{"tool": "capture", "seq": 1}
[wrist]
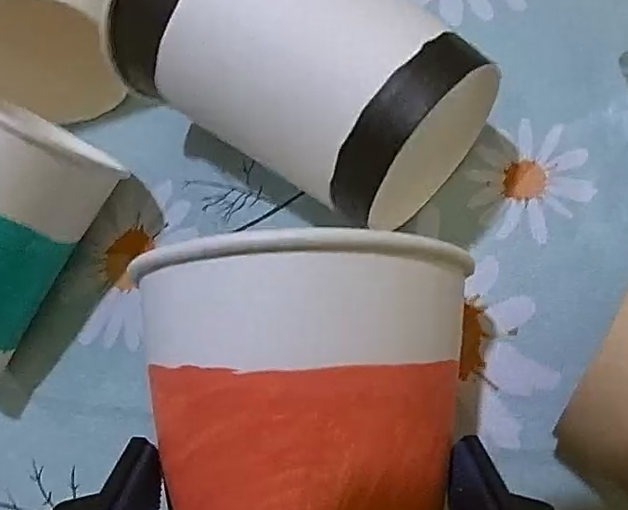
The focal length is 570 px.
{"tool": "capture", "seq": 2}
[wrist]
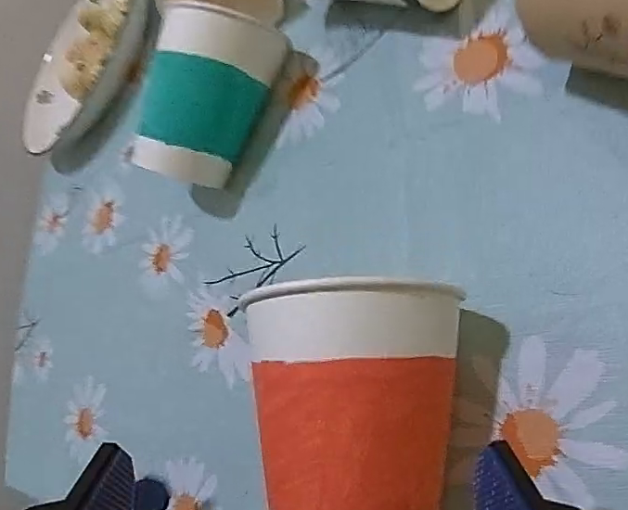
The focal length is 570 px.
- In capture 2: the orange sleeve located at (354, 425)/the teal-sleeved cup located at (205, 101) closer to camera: the orange sleeve
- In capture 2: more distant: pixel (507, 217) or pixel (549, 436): pixel (507, 217)
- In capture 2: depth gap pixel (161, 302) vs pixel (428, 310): 7 in
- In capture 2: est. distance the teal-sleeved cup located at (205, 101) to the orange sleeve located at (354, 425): 7 in
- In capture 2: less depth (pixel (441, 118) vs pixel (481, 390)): pixel (481, 390)
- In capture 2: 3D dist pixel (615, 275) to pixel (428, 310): 3 in
